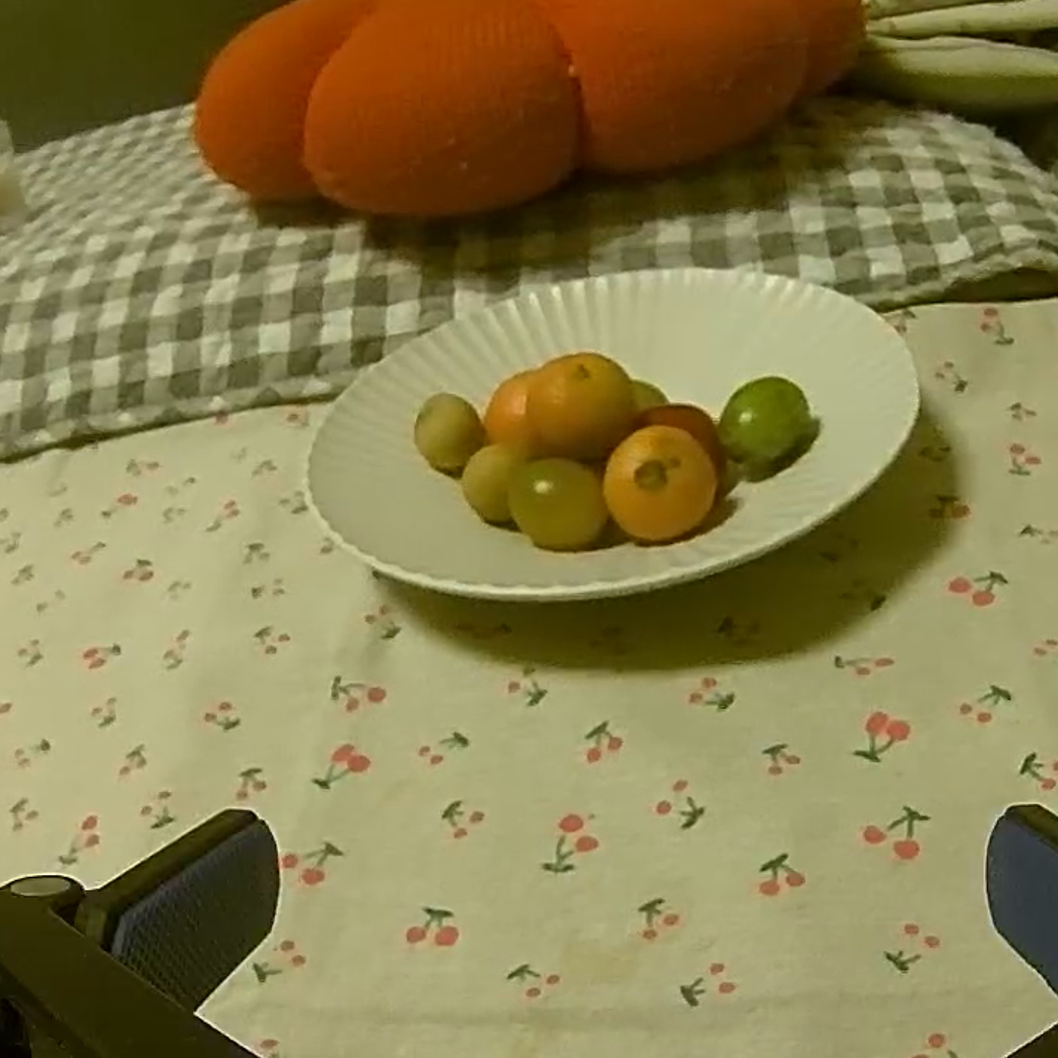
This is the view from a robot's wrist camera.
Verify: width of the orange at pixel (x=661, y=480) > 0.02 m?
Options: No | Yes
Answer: Yes
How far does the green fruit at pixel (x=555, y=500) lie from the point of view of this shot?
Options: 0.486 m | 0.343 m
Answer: 0.343 m
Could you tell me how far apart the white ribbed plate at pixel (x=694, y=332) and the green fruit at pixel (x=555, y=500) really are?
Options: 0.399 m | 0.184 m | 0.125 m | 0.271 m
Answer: 0.125 m
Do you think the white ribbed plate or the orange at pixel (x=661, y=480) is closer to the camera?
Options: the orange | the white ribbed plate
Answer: the orange
